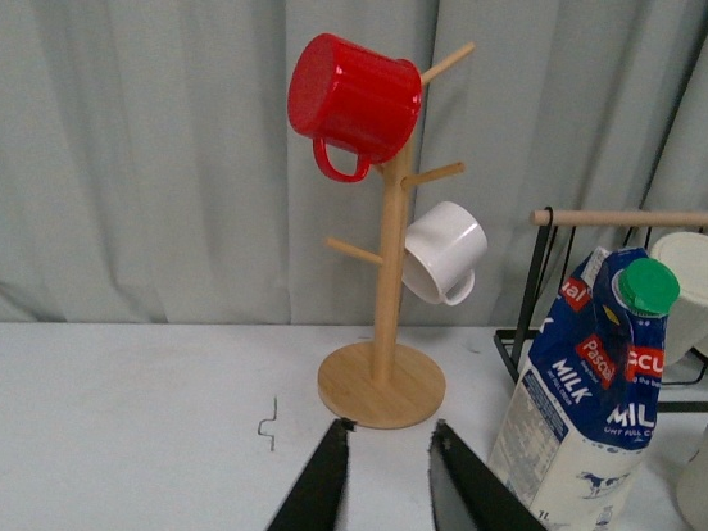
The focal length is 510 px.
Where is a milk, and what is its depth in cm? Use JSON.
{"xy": [589, 398], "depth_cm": 31.8}
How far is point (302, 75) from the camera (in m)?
0.342
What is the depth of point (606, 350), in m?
0.321
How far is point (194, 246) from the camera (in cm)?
52.4
